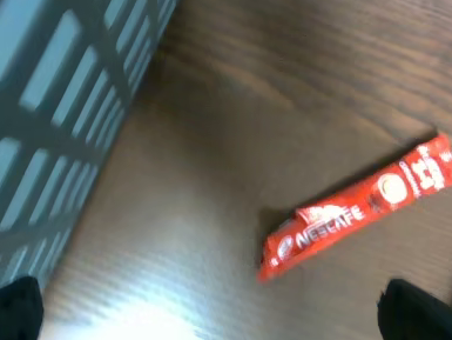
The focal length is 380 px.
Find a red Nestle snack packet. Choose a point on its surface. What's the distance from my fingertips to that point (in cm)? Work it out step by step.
Where the fingertips would meet: at (202, 297), depth ≈ 9.5 cm
Red Nestle snack packet: at (424, 172), depth ≈ 25.1 cm
Ahead = object depth − fingertip depth = 25.1 − 9.5 = 15.6 cm
Right of the fingertips ≈ 14.5 cm
Down from the fingertips ≈ -2.7 cm
Straight-line distance = √(ahead² + right² + down²) = √(15.6² + 14.5² + (-2.7)²) = 21.5 cm
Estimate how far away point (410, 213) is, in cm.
26.2
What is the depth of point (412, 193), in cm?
25.0
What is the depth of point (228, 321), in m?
0.253
